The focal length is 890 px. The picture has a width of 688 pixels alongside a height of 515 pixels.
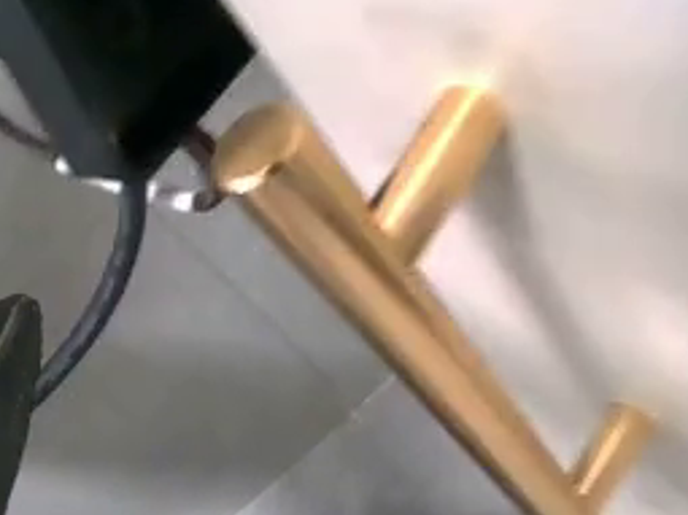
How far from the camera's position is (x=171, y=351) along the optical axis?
87.8 cm

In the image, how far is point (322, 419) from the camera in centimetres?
103.8

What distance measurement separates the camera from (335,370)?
3.288ft

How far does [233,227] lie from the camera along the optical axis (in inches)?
32.90

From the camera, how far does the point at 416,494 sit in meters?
0.96

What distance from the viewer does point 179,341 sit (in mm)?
877

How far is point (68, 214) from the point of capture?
0.76m

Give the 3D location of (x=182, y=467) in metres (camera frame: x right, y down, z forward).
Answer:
(-0.182, 0.236, 0.965)

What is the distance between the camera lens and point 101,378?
2.808ft

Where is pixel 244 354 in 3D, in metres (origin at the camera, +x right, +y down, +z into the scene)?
(-0.106, 0.104, 0.926)

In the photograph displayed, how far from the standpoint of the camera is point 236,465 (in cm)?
100.8
